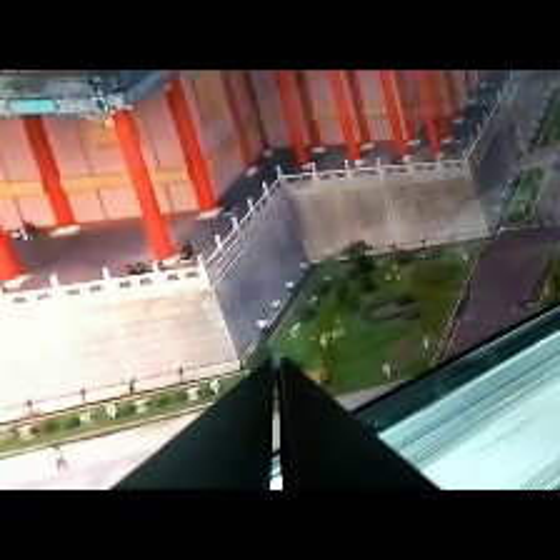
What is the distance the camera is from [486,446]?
1.748ft

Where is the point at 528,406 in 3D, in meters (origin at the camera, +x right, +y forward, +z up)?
(0.249, 0.558, -0.109)

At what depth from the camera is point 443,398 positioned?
0.51m

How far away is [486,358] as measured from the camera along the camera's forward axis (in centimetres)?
53.7

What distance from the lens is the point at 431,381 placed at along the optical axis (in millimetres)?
508

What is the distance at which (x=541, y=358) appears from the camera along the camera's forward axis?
22.39 inches

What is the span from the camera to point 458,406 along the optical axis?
0.52 metres

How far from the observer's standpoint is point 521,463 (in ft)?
1.82

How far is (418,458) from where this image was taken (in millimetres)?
500

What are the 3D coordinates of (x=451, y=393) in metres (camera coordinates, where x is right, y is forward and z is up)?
(0.164, 0.518, -0.090)

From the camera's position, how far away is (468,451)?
52.3cm
